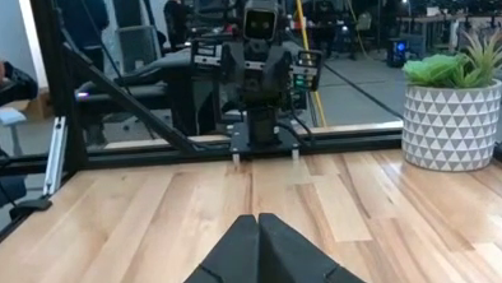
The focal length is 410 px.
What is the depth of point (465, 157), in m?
0.606
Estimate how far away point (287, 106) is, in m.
0.748
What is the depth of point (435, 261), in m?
0.410
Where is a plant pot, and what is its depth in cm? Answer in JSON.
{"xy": [449, 115], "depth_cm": 59.3}
